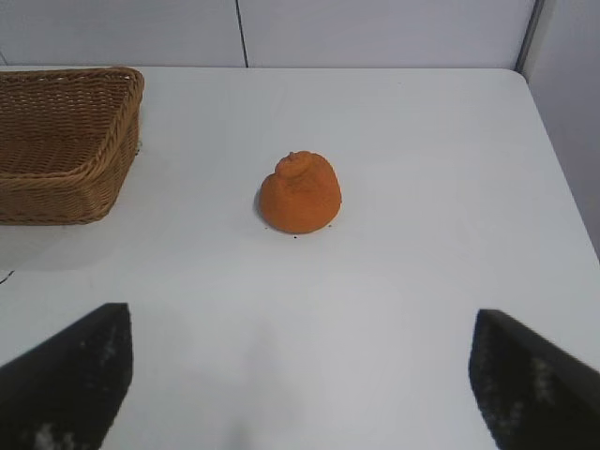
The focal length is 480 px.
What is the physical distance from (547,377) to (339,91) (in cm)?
61.6

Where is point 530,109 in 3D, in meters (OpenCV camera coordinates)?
(0.297, -0.138, 0.635)

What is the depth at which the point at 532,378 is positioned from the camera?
95 mm

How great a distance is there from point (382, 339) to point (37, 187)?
1.075 ft

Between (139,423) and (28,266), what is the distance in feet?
0.651

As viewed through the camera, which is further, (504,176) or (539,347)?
(504,176)

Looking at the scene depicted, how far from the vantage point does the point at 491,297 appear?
418mm

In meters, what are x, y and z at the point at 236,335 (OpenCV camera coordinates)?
(-0.054, 0.099, 0.394)

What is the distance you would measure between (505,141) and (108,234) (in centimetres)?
46.2

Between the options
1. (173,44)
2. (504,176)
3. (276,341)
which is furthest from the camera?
(173,44)

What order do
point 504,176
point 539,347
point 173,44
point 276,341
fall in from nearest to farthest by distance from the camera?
point 539,347, point 276,341, point 504,176, point 173,44

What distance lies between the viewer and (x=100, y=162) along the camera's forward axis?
1.501 ft

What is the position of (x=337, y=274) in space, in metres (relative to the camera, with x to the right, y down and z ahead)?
(0.031, 0.055, 0.440)

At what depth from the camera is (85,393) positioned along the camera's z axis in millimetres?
97

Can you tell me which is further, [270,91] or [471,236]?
[270,91]

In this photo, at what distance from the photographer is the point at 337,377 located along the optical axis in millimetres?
367

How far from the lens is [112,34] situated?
70.3 cm

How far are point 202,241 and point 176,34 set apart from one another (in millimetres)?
376

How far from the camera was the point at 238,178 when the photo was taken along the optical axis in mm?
537

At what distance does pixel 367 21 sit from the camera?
2.193 feet

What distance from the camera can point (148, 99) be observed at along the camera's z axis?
25.96 inches

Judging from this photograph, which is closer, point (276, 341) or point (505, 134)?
point (276, 341)

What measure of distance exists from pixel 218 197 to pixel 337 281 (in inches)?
6.55
